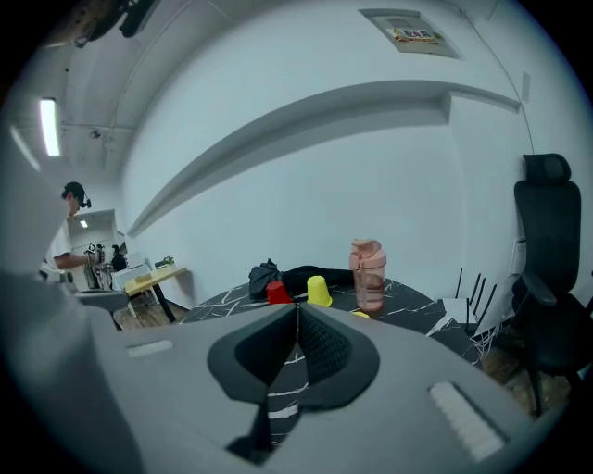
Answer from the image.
I want to know how far the spot at pixel [225, 275] is from the camera. A rough figure will do. Don't use digits.
Answer: One hundred one centimetres.
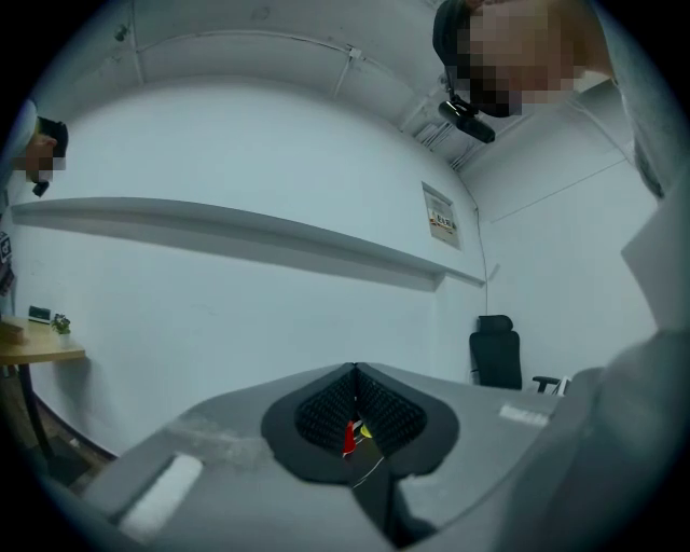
I want to know how far the spot at pixel [231, 298] is from the camera. A rough figure will do. Don't use digits.
Answer: Sixty-two centimetres.
